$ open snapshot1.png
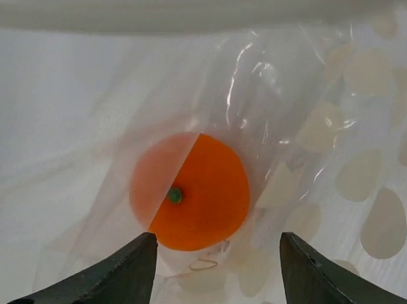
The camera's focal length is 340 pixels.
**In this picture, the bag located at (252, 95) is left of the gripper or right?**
Compared with the jaws, the bag located at (252, 95) is off to the right.

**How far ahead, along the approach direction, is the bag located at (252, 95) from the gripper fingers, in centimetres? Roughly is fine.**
Counting only the direction the gripper points, the bag located at (252, 95) is ahead of the jaw tips by 12 cm.

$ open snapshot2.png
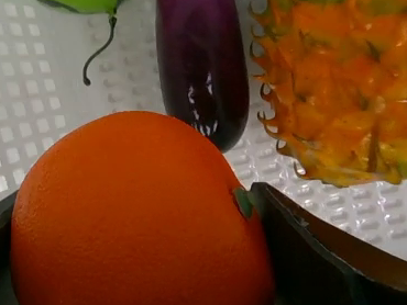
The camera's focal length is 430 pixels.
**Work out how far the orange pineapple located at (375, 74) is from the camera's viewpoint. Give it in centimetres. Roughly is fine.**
The image puts the orange pineapple located at (375, 74) at a depth of 15 cm.

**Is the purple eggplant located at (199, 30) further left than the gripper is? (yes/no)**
No

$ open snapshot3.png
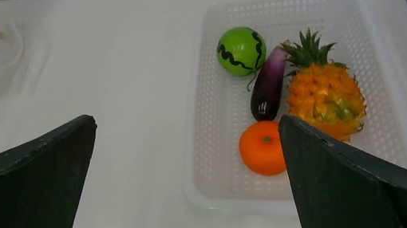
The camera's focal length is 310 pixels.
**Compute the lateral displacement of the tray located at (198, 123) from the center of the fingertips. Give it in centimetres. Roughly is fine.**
The side offset from the fingertips to the tray located at (198, 123) works out to 1 cm to the right.

